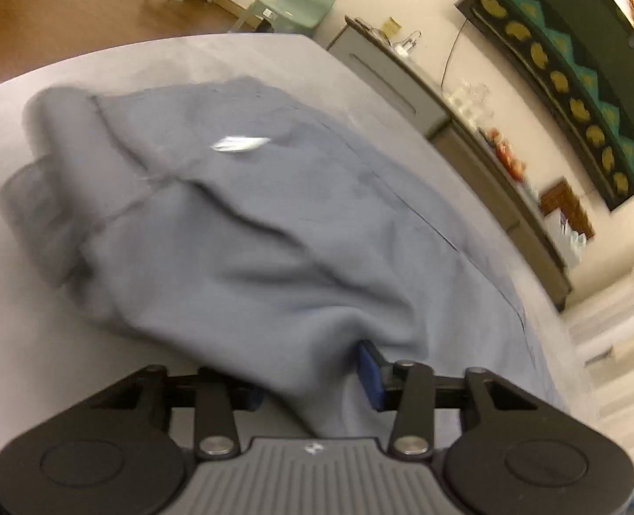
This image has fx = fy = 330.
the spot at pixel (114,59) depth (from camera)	0.23 m
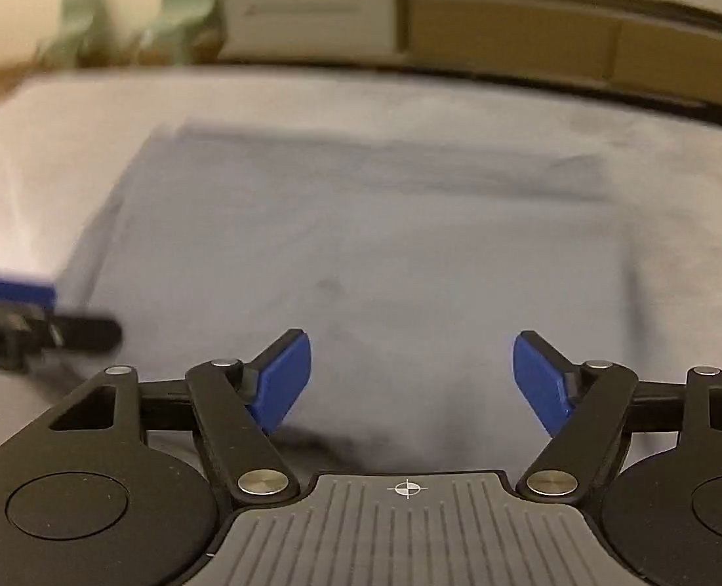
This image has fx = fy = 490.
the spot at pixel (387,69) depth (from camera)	1.35 m
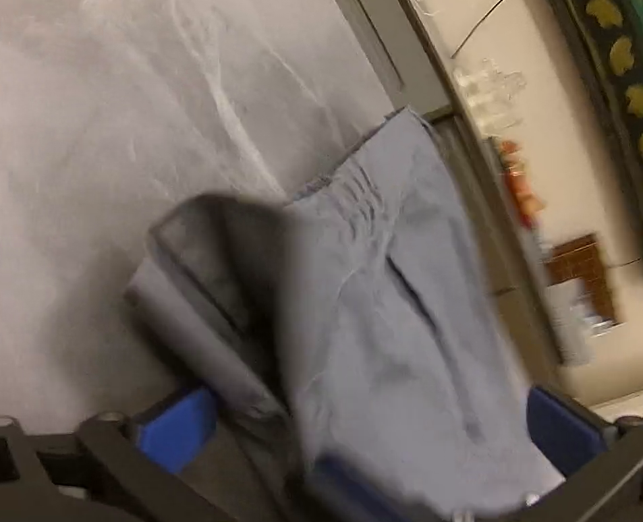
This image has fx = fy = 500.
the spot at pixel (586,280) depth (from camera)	1.79 m
